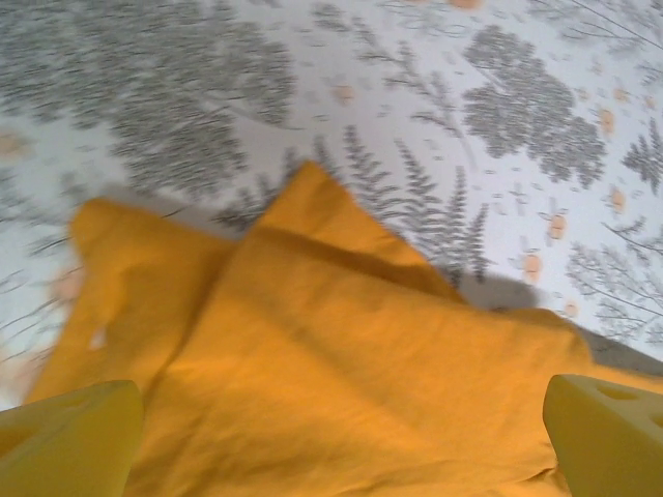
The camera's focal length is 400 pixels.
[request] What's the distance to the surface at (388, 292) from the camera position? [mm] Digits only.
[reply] 193
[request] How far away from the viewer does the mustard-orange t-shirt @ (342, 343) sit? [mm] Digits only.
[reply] 176
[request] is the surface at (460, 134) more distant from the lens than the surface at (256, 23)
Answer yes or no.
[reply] yes
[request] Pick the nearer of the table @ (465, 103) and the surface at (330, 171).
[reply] surface at (330, 171)
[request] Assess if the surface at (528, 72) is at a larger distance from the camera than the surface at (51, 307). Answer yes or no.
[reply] yes
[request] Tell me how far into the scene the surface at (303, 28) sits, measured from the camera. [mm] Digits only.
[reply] 219
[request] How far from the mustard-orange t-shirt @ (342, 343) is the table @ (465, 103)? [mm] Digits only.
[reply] 170
